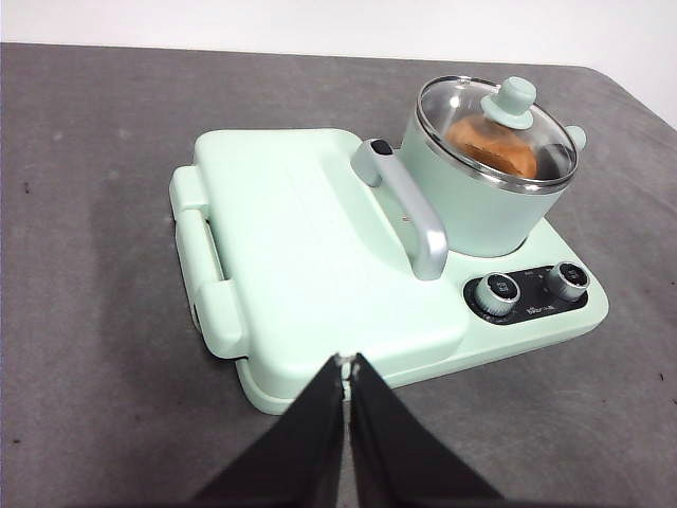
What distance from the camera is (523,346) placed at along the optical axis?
400 mm

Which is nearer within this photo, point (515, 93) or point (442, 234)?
point (442, 234)

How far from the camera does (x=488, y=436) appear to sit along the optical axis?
391 millimetres

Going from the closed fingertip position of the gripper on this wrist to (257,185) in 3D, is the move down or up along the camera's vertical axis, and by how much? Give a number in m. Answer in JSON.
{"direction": "up", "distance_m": 0.086}

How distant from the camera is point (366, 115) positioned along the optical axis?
682 mm

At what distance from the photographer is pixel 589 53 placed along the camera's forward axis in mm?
1004

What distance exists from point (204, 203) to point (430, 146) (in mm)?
194

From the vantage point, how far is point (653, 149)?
830 mm

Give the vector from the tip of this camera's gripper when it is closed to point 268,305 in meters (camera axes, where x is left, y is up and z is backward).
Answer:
(0.053, -0.004, -0.197)

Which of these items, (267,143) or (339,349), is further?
(267,143)

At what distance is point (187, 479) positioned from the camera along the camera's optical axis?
12.50 inches

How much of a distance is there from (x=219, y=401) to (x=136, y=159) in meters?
0.286

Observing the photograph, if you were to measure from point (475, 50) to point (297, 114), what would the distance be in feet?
1.416

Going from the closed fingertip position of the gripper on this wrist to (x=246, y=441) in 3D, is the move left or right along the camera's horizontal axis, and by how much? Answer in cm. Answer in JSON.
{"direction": "left", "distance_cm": 7.2}

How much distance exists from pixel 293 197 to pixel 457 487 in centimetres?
34.3

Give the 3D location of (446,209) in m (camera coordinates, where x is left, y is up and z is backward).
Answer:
(-0.088, 0.040, -0.423)

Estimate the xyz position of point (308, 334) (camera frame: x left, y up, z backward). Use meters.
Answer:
(0.025, -0.053, -0.313)

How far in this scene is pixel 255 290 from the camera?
0.326 metres

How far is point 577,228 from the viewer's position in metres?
0.622

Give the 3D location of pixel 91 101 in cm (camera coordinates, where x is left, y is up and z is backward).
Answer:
(29.2, 17.5, -55.3)

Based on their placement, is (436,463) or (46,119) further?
(46,119)

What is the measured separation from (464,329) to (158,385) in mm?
229

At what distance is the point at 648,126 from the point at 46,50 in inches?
38.50

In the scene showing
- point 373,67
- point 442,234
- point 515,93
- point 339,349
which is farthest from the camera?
point 373,67

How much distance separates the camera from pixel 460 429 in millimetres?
390

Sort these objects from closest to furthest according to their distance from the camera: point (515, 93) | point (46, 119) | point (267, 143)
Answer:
point (515, 93) → point (267, 143) → point (46, 119)

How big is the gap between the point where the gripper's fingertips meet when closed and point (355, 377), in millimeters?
18
